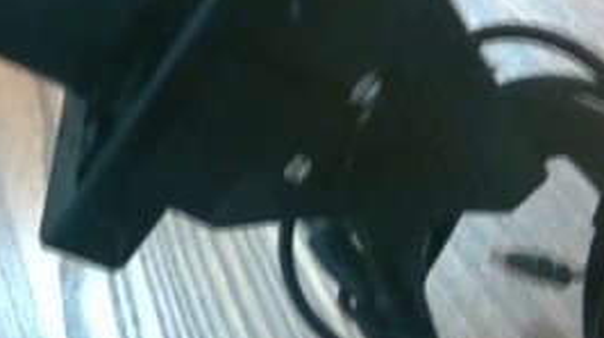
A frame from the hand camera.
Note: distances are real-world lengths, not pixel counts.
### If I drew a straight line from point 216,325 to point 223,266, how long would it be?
2.8 centimetres

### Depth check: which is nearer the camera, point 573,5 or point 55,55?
Point 55,55

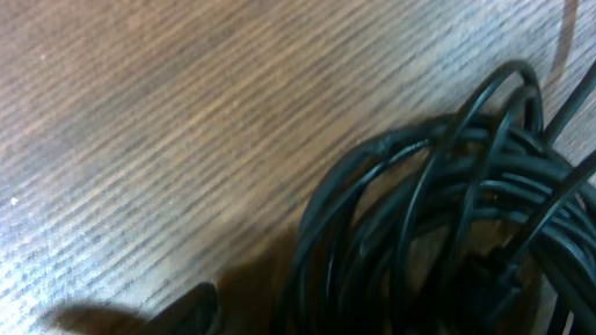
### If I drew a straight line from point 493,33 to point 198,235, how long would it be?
10.9 centimetres

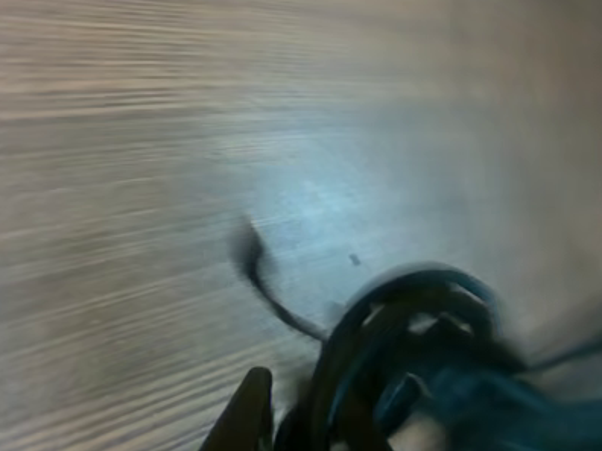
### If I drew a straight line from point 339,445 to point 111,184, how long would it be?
18.4 centimetres

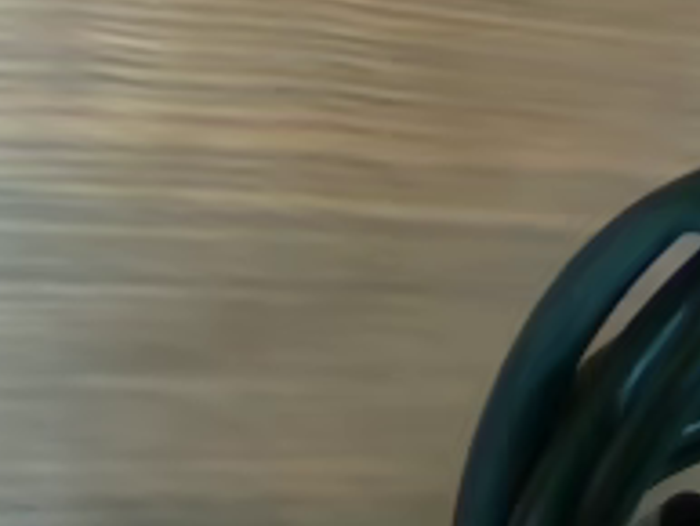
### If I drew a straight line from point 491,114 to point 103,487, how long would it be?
9.7 centimetres

